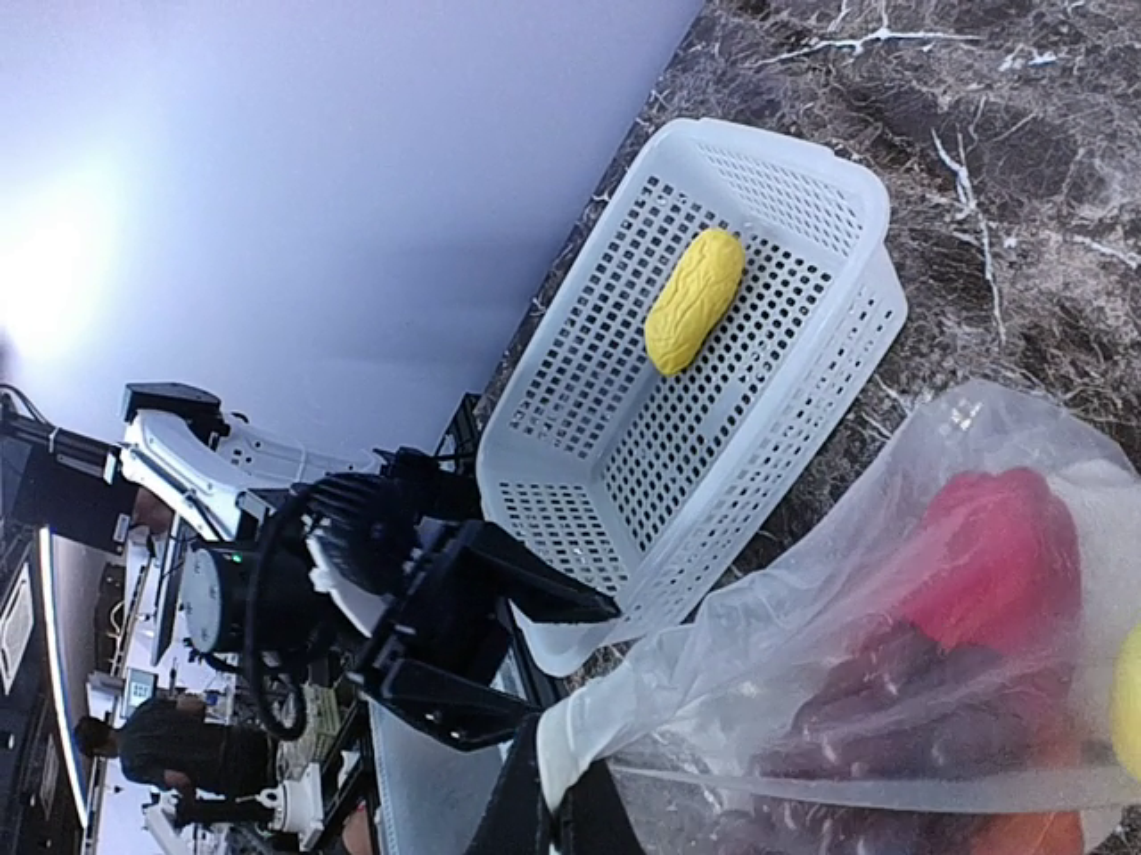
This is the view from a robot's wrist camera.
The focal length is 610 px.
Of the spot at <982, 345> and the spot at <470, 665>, the spot at <470, 665> is higher.
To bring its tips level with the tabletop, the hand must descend 255 millimetres.
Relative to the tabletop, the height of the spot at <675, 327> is 41 millimetres.
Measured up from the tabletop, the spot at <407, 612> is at 220 millimetres.
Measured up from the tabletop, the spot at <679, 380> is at 0 millimetres.
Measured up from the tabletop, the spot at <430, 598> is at 211 millimetres.
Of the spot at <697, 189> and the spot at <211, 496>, the spot at <697, 189> is lower.
